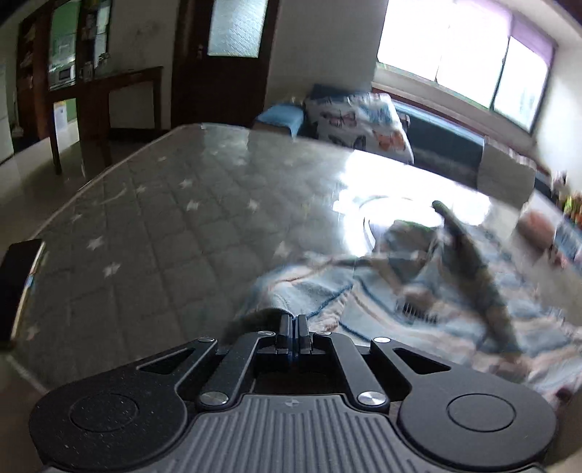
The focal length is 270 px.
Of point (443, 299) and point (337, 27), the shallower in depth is point (443, 299).
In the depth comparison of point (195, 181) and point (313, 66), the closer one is point (195, 181).
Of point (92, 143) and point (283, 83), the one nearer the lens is point (283, 83).
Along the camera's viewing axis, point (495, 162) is 1.56 m out.
